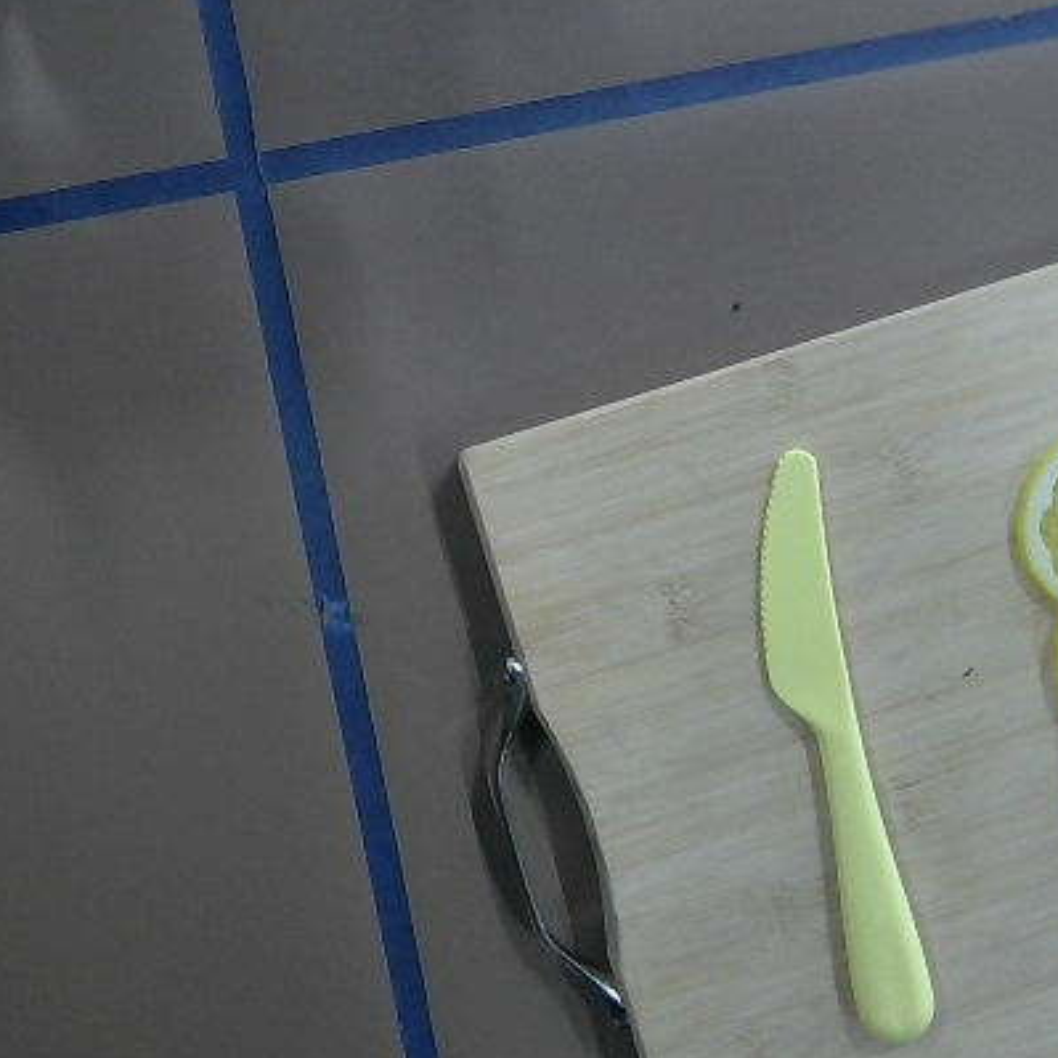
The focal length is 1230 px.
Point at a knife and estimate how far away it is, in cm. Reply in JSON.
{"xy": [799, 600], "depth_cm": 35.7}
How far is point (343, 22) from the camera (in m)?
0.365
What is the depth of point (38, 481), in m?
0.361
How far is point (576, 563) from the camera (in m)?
0.356
